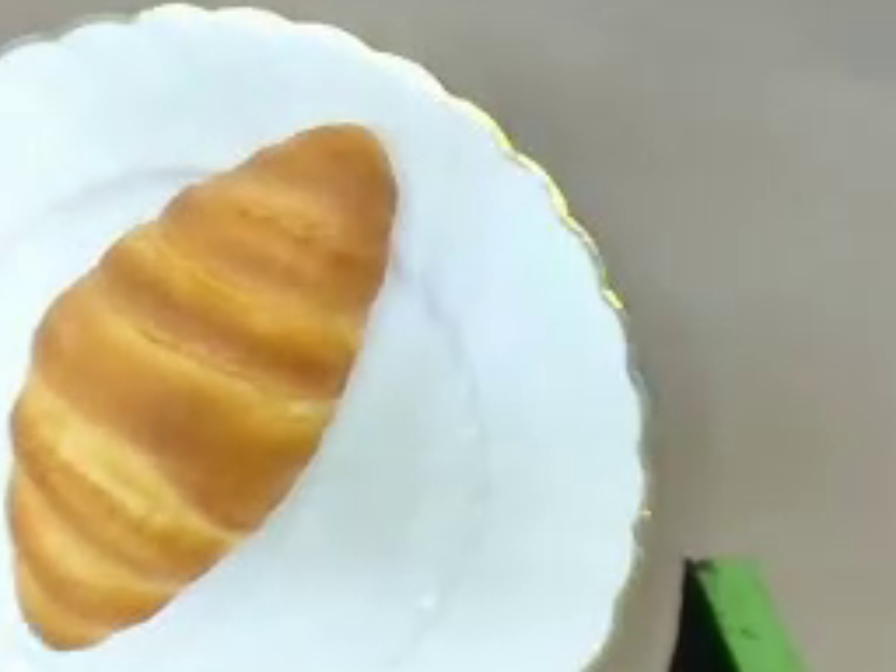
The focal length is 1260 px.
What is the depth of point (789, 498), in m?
0.294
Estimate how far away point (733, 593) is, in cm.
13.4
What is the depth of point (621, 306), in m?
0.284
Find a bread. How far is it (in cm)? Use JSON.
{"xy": [197, 383], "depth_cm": 26.5}
